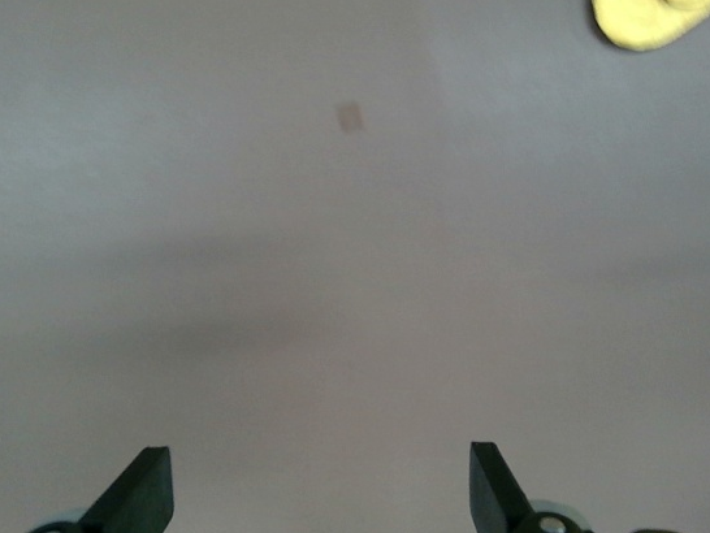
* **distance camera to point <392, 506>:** 0.64 metres
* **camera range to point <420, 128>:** 0.54 metres
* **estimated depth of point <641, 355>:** 0.59 metres
